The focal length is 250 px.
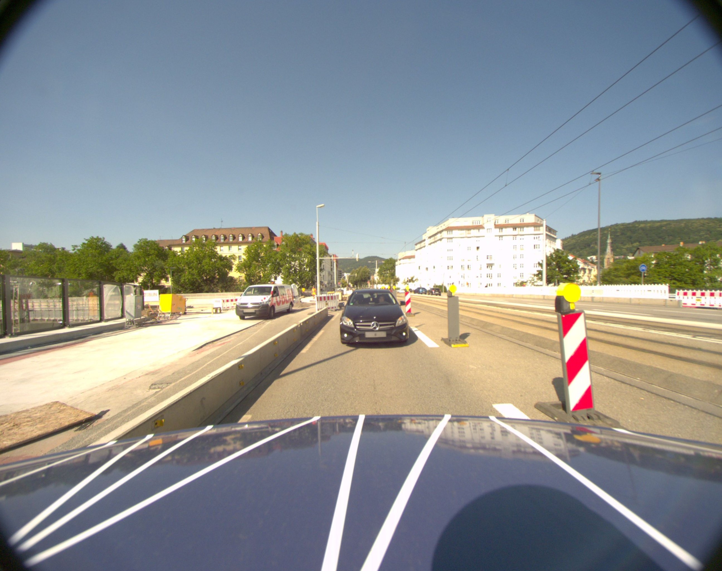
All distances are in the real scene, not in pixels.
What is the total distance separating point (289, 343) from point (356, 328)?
1742 millimetres

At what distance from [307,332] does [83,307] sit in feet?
108

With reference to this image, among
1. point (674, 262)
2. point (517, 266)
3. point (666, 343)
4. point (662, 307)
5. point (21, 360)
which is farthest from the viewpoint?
point (517, 266)

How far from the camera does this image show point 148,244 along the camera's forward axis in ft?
229

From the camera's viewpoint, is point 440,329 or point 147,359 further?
point 440,329

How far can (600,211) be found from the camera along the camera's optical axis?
967 inches

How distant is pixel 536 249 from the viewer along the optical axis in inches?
2972

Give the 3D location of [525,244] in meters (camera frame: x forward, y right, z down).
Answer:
(75.86, 48.86, -12.92)

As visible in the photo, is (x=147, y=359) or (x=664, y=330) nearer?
(x=147, y=359)

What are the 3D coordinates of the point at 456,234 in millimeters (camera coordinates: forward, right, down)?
(79593, 29613, -16796)

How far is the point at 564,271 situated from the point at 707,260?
2515 cm

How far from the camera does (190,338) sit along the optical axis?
944 centimetres

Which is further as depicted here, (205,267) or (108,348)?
(205,267)

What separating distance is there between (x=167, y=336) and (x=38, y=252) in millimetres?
104153

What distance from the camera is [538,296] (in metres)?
28.9

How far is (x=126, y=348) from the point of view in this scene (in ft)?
25.6

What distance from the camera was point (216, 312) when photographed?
20.3 metres

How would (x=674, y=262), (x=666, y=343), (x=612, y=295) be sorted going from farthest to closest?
(x=674, y=262) > (x=612, y=295) > (x=666, y=343)

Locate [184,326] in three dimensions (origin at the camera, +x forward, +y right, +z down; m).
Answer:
(12.54, -8.78, 1.87)

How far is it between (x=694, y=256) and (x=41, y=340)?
93.0 m

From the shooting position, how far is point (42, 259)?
70.4 m

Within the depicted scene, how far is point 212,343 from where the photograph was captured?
845 centimetres

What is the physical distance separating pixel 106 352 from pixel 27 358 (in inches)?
63.7
